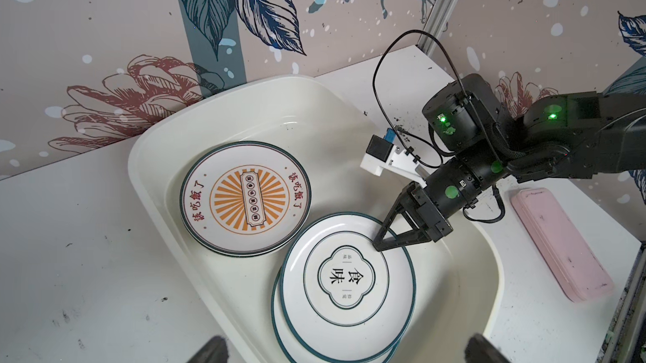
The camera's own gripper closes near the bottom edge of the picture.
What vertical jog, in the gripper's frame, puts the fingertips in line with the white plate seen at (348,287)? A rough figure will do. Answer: 8 in down.
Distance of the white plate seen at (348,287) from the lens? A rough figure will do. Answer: 16 in.
